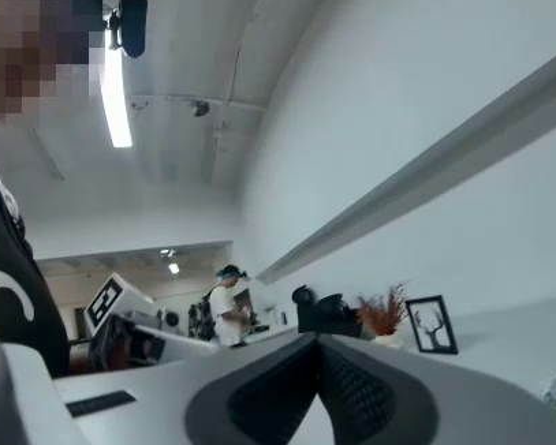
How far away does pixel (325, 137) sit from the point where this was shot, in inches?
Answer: Looks like 50.4 inches.
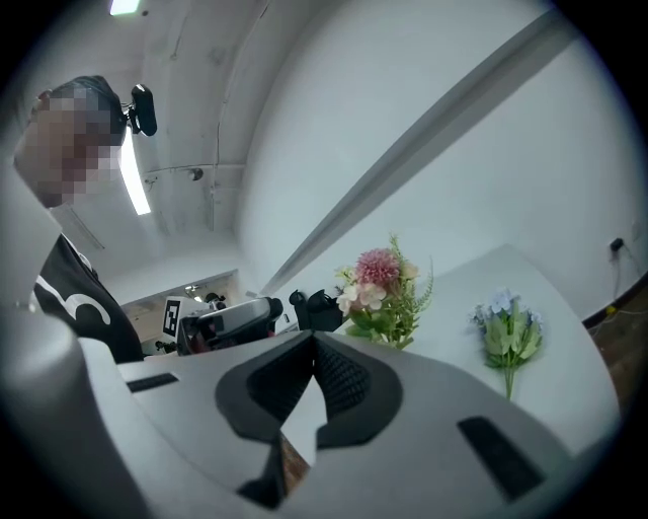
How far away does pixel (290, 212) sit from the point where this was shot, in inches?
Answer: Looks like 55.9 inches.
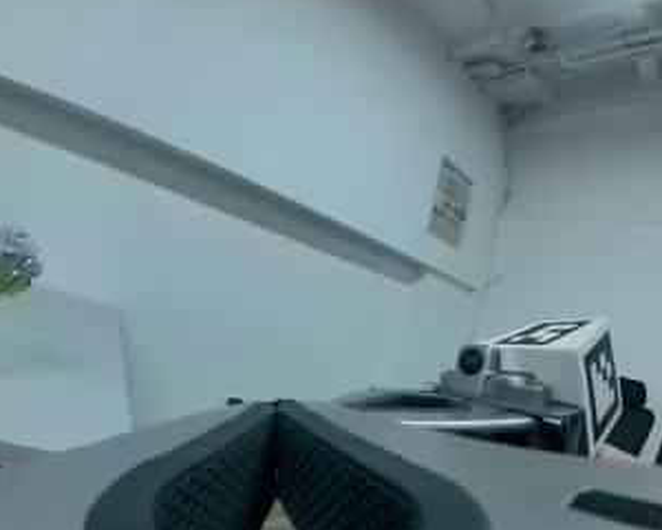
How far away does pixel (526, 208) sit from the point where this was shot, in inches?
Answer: Looks like 96.9 inches.
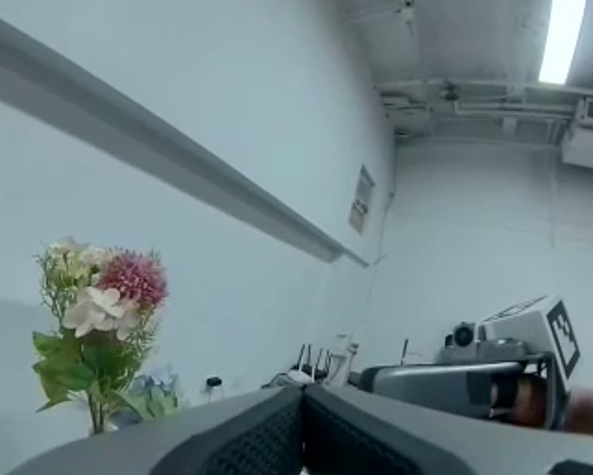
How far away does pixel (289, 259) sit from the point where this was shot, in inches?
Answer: Looks like 72.5 inches.
